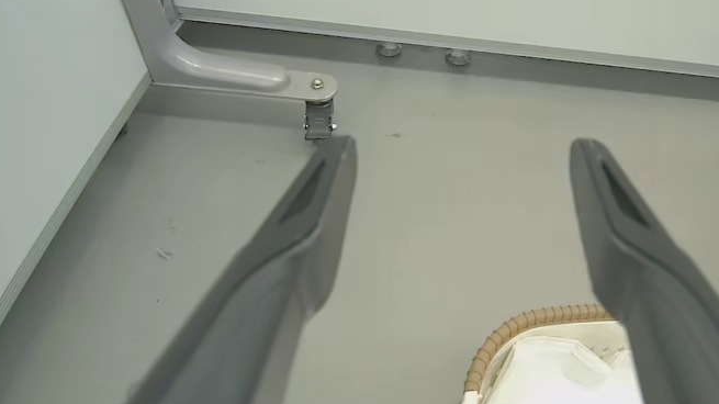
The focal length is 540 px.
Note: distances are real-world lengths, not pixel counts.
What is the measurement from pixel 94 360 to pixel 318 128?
34.7 cm

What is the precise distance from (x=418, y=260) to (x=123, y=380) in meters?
0.31

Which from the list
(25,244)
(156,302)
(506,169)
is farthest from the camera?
(506,169)

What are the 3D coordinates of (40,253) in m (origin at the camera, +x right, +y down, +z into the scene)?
(-0.288, 0.045, 0.536)

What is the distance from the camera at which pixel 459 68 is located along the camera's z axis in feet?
2.78

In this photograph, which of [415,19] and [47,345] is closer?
[47,345]

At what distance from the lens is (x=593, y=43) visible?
0.72 meters

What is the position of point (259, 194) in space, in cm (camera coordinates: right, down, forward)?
(-12.0, -1.0, 69.0)

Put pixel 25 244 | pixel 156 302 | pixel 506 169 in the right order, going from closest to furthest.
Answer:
pixel 25 244, pixel 156 302, pixel 506 169

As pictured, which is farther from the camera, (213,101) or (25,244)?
(213,101)

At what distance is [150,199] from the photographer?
0.69 m

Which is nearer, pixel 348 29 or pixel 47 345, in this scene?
pixel 47 345

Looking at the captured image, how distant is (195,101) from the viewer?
0.80m

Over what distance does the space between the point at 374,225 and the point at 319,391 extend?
0.20 m

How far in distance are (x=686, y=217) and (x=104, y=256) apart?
0.70 meters

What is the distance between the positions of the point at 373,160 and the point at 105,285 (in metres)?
0.33

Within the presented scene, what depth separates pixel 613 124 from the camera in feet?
2.50

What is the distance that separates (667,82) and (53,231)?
0.87 meters

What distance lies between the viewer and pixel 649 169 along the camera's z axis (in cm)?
70.2

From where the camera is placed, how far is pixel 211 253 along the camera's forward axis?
2.090ft

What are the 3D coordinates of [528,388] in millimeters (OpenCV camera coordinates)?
(134, 148, 420)

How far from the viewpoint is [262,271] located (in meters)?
0.09

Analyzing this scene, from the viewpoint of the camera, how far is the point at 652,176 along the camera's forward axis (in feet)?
2.27
